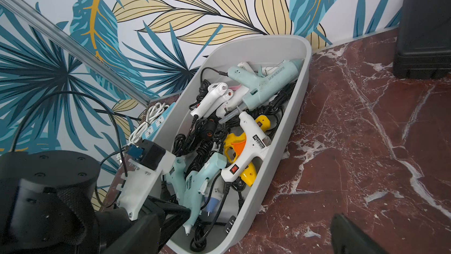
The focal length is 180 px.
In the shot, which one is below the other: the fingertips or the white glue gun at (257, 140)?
The fingertips appear below the white glue gun at (257, 140) in the shot.
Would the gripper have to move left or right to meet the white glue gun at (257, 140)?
Pretty sure it's right.
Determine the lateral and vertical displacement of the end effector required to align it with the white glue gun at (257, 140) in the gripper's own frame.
It's 0.025 meters to the right and 0.099 meters down.
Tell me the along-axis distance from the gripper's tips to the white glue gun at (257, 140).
0.234 meters or so.
